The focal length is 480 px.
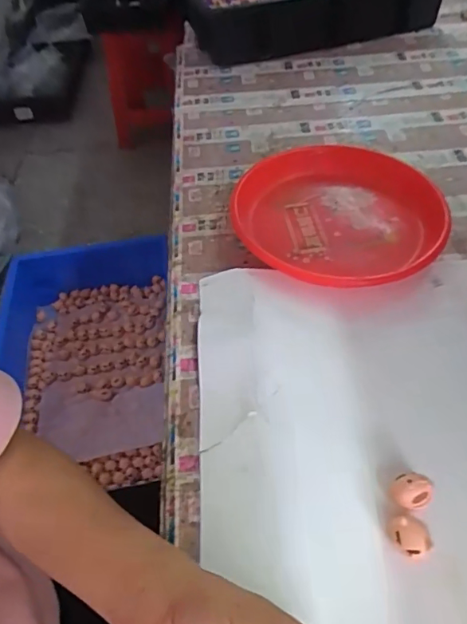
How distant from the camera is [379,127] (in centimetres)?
68.6

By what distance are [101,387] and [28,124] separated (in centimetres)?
188.1

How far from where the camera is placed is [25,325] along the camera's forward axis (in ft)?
4.017

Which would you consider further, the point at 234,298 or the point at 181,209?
the point at 181,209

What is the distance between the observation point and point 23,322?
4.043ft

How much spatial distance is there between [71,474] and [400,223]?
0.427 metres

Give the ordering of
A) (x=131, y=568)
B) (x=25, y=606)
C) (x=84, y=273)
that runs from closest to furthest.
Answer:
(x=131, y=568) → (x=25, y=606) → (x=84, y=273)

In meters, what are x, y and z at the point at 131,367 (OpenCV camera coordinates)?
(-0.234, 0.127, 1.102)

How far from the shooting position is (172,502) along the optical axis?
15.05 inches

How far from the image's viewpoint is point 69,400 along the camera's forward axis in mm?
1055

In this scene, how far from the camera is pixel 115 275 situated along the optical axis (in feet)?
4.144

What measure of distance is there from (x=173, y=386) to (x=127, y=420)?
610mm

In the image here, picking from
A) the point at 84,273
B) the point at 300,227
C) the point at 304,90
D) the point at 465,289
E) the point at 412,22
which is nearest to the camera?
the point at 465,289

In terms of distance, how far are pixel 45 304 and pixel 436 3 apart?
1.075 metres

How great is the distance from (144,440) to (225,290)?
1.886 feet

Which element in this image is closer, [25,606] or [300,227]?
[25,606]

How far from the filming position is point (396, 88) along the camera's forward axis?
0.751 metres

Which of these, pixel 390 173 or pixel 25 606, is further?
pixel 390 173

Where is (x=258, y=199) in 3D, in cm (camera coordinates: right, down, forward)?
(3.1, -14.0, 59.8)

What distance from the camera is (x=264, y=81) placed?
0.811 metres

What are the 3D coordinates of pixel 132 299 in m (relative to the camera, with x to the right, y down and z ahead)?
(-0.265, -0.033, 1.263)

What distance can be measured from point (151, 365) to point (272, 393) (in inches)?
28.36

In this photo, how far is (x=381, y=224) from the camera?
553 mm
